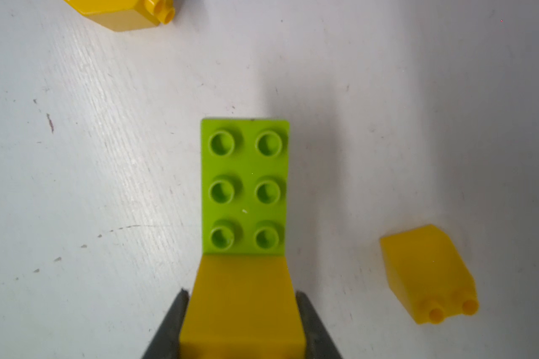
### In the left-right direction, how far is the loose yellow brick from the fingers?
9.7 cm right

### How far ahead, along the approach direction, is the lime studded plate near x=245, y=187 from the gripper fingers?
2.2 cm

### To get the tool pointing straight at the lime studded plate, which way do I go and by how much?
0.2 cm right / 3.1 cm up

